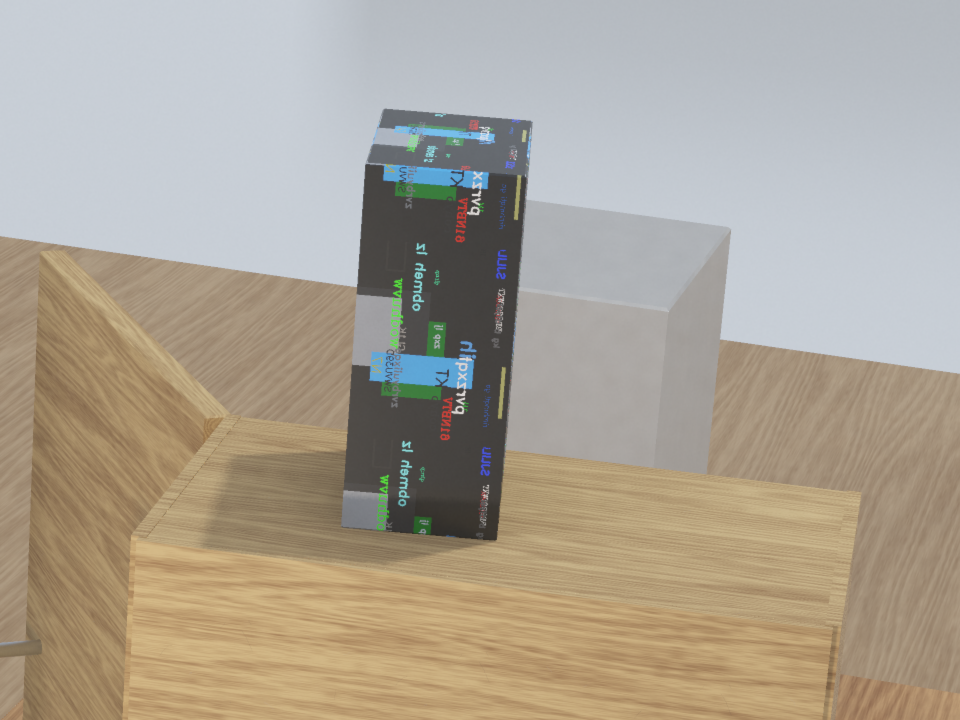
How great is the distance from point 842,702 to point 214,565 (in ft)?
4.512

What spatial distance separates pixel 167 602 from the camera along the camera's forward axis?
4.249ft

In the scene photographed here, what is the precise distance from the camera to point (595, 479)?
1403 millimetres

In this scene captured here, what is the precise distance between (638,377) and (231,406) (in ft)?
3.968

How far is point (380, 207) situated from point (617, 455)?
291.1 cm

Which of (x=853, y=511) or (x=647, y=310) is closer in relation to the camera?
(x=853, y=511)

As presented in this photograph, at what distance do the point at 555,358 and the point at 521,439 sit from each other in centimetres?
12.2

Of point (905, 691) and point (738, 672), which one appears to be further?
point (905, 691)

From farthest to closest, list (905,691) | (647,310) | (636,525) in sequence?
(647,310)
(905,691)
(636,525)

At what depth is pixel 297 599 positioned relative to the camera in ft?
4.218

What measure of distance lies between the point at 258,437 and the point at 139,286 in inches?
173.99

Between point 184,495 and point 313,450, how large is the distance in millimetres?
86

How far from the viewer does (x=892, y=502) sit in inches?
196.09

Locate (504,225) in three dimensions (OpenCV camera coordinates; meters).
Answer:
(0.010, -0.053, 1.280)

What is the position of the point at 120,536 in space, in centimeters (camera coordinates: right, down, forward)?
(-17.6, 8.6, 157.6)

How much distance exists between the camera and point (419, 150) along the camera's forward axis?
1302 millimetres

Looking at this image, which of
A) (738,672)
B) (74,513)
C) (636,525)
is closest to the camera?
(738,672)

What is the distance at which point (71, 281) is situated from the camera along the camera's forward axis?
1.638 m

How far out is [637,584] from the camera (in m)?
1.285

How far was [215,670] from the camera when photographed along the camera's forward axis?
130.0 cm

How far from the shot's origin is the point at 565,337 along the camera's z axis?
4152 mm

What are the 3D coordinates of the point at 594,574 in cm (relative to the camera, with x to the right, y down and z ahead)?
(4.6, 8.6, 129.2)

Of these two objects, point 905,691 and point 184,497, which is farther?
point 905,691
